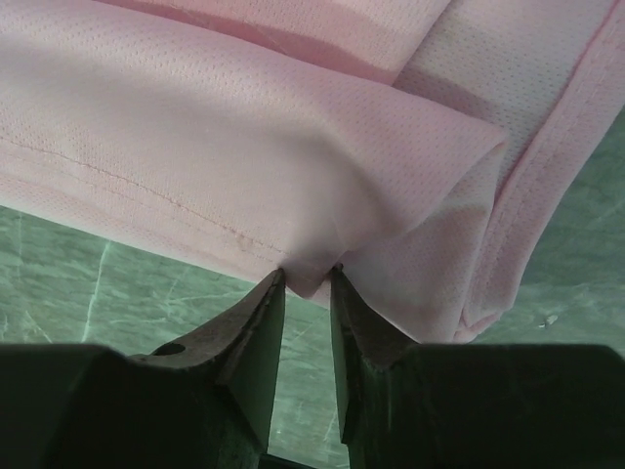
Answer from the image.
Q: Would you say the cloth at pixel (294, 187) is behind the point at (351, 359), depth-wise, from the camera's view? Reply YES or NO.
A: YES
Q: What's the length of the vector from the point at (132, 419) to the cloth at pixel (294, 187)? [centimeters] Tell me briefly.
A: About 7.8 cm.
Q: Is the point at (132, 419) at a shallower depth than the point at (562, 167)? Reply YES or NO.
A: YES
